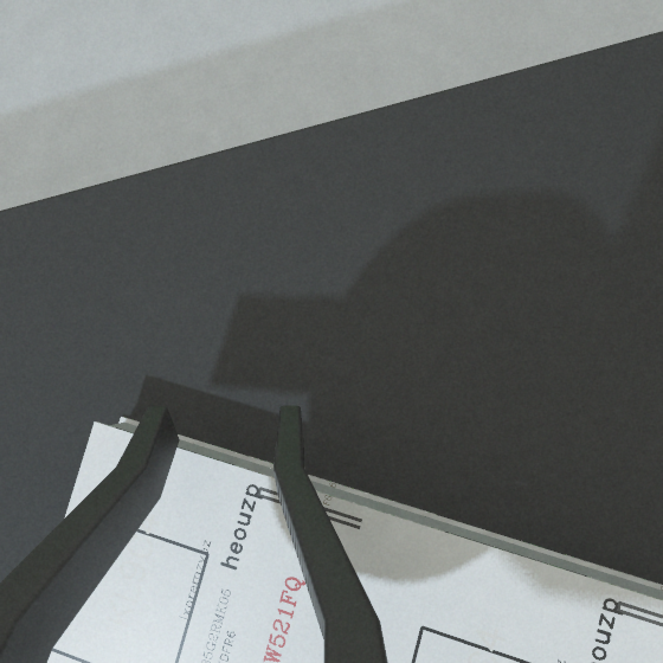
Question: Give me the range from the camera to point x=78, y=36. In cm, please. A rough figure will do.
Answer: 106 centimetres

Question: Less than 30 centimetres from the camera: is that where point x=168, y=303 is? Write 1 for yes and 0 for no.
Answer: 1

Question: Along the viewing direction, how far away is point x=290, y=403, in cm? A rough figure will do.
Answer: 16 centimetres

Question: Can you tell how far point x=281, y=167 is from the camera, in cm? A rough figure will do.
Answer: 17 centimetres

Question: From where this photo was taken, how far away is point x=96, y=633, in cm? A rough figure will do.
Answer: 15 centimetres

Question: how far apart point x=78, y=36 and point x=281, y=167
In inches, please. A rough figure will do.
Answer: 49 inches

